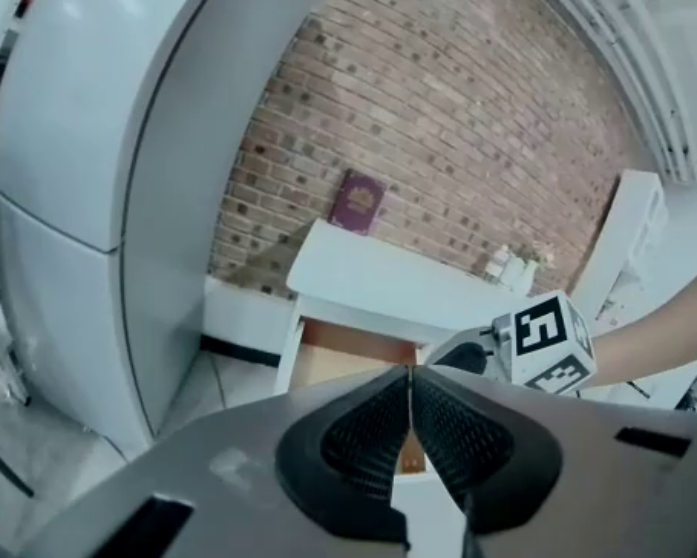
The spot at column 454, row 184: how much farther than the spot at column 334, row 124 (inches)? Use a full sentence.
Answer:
Along the optical axis, the spot at column 454, row 184 lies beyond the spot at column 334, row 124 by 4.6in.
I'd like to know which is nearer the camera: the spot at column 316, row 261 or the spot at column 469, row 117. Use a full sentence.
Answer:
Comparing how far the spot at column 316, row 261 and the spot at column 469, row 117 are from the camera, the nearer is the spot at column 316, row 261.
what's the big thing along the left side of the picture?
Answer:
a fridge
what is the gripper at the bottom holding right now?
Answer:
nothing, its fingers are closed
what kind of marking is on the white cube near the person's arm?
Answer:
it has black and white square marker patterns on its faces.
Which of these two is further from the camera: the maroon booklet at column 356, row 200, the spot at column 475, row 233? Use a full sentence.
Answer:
From the camera's viewpoint, the farther of the maroon booklet at column 356, row 200 and the spot at column 475, row 233 is the spot at column 475, row 233.
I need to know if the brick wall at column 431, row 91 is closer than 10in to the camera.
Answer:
No
